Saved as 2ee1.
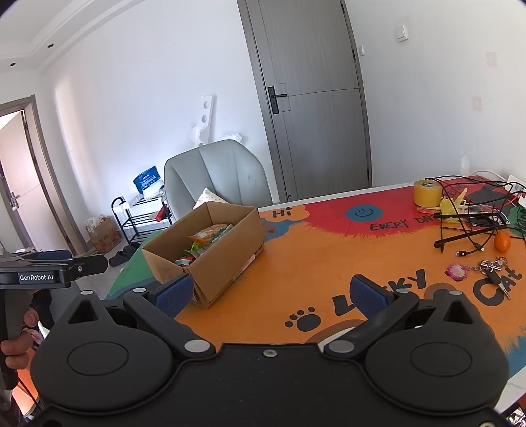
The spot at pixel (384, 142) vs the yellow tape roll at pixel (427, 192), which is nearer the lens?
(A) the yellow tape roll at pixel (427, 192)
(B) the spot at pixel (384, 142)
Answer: A
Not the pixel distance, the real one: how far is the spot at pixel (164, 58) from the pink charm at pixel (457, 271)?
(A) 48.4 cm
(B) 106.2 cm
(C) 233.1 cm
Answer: C
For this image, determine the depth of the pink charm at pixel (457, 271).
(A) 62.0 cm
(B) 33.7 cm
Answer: B
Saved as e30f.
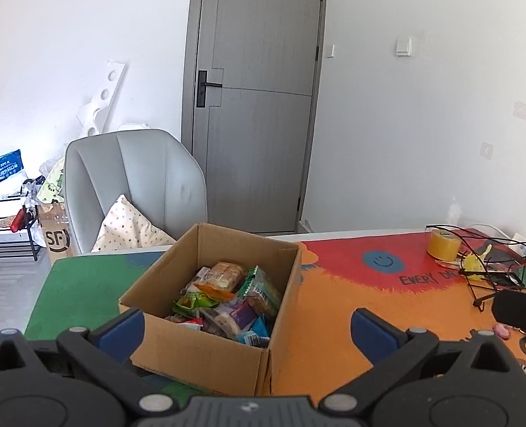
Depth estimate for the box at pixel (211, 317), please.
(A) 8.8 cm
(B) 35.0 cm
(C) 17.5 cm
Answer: B
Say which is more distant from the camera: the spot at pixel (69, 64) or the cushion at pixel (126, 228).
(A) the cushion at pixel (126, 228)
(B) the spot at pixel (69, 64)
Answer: B
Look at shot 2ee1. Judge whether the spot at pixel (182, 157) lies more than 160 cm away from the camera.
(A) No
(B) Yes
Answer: A
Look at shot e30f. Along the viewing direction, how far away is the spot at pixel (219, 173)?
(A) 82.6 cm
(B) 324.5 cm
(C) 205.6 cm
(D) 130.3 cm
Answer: C
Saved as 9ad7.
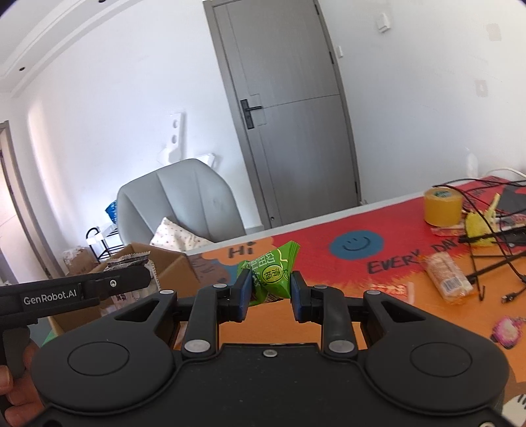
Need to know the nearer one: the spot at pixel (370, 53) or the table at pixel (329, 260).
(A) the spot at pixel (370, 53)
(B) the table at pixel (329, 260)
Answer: B
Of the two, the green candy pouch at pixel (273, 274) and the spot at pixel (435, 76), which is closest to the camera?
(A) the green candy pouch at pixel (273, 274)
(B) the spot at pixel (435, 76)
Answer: A
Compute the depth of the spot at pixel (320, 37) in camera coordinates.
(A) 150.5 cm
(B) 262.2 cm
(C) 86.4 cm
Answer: A
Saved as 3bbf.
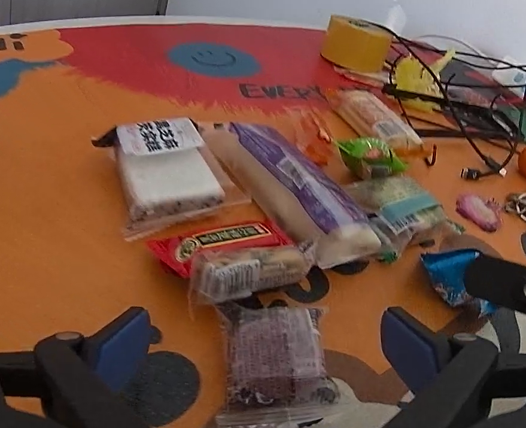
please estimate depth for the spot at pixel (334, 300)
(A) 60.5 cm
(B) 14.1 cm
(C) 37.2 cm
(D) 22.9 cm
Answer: D
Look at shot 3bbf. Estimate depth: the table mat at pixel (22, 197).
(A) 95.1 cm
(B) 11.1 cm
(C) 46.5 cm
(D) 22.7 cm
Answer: D
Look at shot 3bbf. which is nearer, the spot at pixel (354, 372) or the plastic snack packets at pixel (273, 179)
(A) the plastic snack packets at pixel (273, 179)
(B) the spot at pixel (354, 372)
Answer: B
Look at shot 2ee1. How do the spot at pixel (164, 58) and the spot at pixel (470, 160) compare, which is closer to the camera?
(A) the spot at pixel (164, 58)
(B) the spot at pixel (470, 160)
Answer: B
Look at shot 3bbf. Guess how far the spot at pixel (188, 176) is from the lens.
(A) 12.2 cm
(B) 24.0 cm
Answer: B
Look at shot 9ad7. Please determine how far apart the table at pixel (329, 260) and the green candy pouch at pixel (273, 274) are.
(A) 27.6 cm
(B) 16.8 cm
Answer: A
